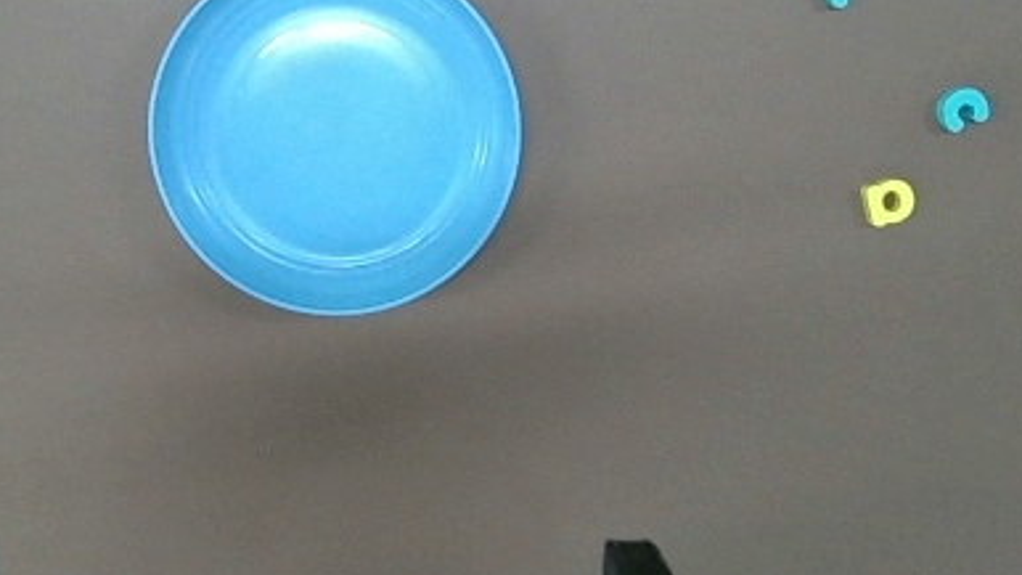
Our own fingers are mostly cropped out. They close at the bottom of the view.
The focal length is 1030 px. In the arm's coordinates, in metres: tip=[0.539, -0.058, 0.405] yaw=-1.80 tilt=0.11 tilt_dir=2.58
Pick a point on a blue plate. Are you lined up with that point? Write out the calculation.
Blue plate: pixel (337, 131)
Where the gripper would land: (375, 151)
Gap right in the picture ≈ -0.021 m
Gap up in the picture ≈ 0.011 m
Picture right, in the arm's axes = (cos(yaw), sin(yaw)) = (cos(-1.80), sin(-1.80)) = (-0.227, -0.974)
Picture up, in the arm's axes = (-sin(yaw), cos(yaw)) = (0.974, -0.227)
Move = gap right × picture right + gap up × picture up = -0.021 × (-0.227, -0.974) + 0.011 × (0.974, -0.227) = (0.015, 0.018) m
Goal = tip + move = (0.539, -0.058) + (0.015, 0.018) = (0.554, -0.040) m
Length of the move = √(0.015² + 0.018²) = 0.023 m
Lined up (within 0.02 m)? 0.023 ≥ 0.02, so no
